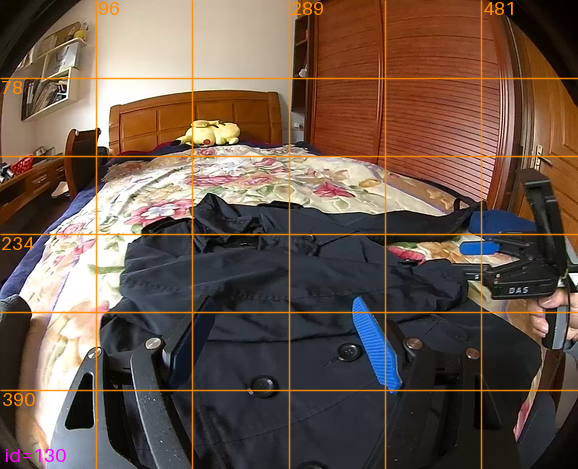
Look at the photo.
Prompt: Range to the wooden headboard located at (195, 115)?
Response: Roughly 53.1 inches.

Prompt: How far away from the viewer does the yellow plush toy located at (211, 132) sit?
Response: Roughly 50.8 inches.

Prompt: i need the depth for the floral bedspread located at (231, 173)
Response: Roughly 35.2 inches.

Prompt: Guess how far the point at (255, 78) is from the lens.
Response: Roughly 57.0 inches.

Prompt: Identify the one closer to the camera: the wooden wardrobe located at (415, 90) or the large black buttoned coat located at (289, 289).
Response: The large black buttoned coat.

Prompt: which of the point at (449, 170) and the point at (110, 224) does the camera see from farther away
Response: The point at (449, 170).

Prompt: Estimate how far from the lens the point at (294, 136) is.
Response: Roughly 71.8 inches.

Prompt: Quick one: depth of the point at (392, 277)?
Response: Roughly 11.2 inches.

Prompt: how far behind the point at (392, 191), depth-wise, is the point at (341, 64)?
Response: Roughly 14.7 inches.

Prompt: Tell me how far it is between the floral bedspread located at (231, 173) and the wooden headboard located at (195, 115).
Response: Roughly 34.9 inches.

